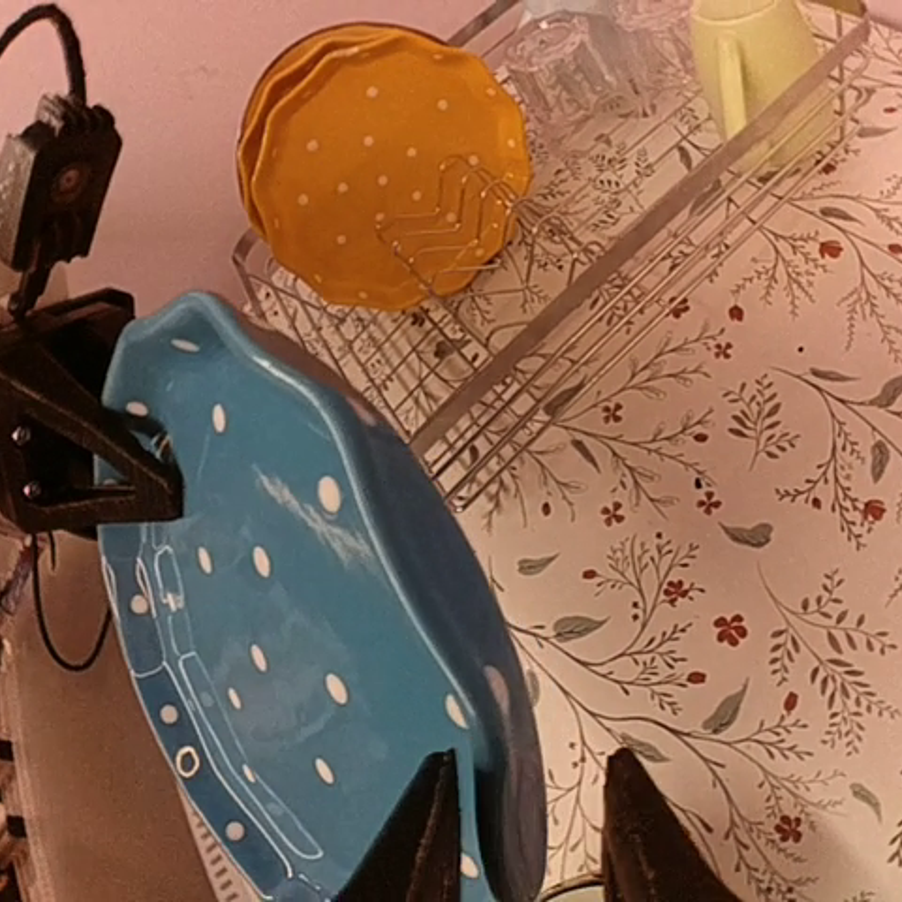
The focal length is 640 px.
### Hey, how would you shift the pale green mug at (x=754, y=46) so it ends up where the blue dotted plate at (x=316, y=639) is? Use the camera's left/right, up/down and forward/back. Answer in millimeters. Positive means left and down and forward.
[172, 260, -149]

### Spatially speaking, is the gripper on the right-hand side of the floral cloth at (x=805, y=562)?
Nope

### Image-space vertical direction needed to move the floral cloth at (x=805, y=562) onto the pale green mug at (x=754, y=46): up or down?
up

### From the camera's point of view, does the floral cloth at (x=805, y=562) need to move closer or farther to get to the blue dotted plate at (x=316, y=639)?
closer

